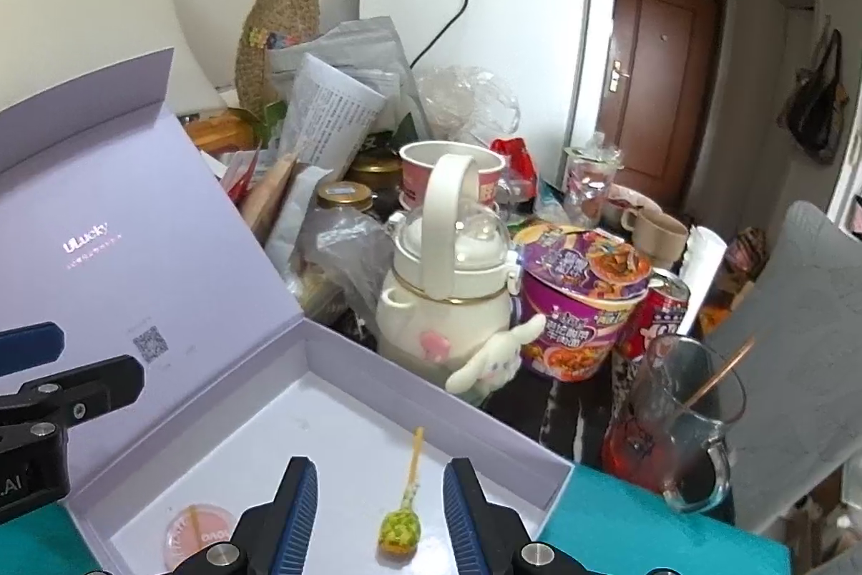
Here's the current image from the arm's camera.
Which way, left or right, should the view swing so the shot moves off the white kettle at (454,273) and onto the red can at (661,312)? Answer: right
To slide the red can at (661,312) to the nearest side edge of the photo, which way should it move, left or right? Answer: right
